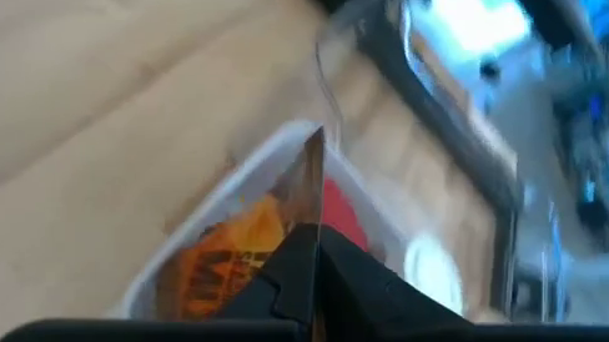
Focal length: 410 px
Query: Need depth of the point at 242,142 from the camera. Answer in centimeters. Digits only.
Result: 30.0
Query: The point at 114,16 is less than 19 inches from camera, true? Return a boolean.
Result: True
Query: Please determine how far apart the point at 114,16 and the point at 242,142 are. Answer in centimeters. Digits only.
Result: 12.3
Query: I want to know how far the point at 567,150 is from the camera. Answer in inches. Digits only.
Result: 160.0
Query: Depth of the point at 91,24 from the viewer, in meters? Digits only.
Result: 0.253
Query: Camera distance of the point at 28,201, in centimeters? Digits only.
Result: 19.1
